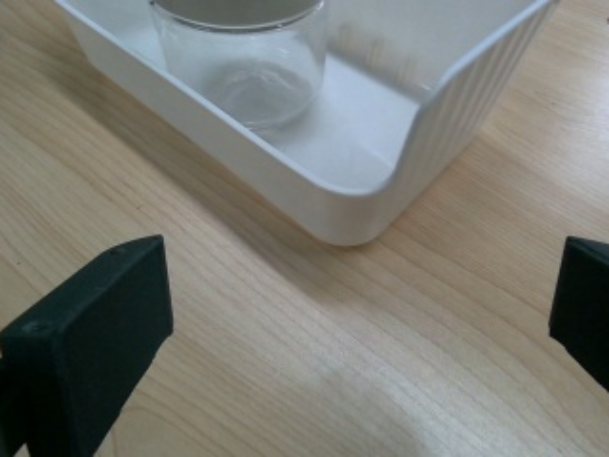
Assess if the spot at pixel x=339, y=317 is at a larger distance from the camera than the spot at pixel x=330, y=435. yes
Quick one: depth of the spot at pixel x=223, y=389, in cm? 15.4 cm
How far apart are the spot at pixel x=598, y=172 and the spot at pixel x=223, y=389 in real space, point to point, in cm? 22.1 cm
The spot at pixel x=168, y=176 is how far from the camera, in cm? 21.3 cm
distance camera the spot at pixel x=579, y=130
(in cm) 23.7 cm
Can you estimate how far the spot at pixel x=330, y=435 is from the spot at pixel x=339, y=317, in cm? 4.5 cm
